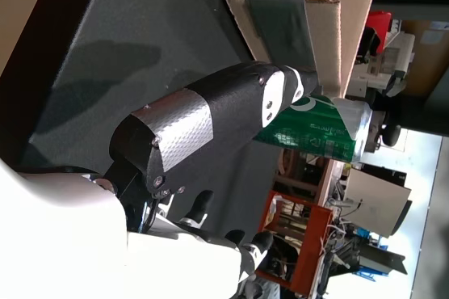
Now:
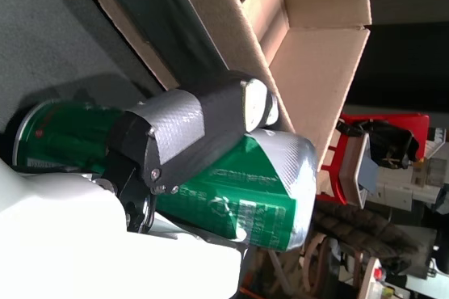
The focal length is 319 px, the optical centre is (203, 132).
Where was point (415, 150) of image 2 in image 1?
[376, 46]
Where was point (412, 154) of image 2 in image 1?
[373, 50]
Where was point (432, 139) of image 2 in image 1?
[389, 30]
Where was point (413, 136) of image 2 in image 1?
[375, 33]
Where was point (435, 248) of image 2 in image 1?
[383, 127]
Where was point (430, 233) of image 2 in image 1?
[380, 115]
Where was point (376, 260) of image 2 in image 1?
hidden
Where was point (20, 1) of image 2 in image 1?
[205, 31]
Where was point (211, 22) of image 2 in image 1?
[317, 36]
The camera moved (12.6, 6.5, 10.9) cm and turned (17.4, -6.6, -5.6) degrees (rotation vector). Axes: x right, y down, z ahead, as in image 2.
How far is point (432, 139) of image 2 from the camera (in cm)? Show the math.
Same point in image 1: (389, 30)
Lens distortion: small
With the camera's turn undone = (389, 30) rotated by (-17.4, 6.6, 5.6) degrees = (438, 147)
Shift in y = 147 − 139 = 8 px, too small to triangulate
Estimated depth ≈ 296.2 cm
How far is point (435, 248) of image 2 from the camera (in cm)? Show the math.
Same point in image 1: (383, 127)
Lens distortion: small
With the camera's turn undone = (383, 127) rotated by (-17.4, 6.6, 5.6) degrees = (441, 253)
Shift in x = 441 − 435 = 6 px, too small to triangulate
Estimated depth ≈ 258.6 cm
